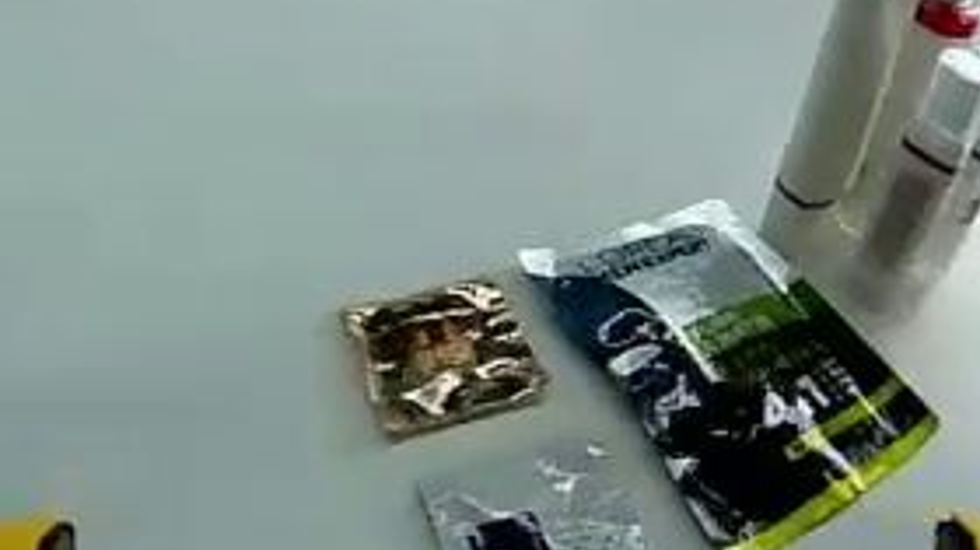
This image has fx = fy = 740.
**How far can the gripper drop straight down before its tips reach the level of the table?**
9.9 centimetres

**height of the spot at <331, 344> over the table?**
0.0 centimetres

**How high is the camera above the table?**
21.5 centimetres

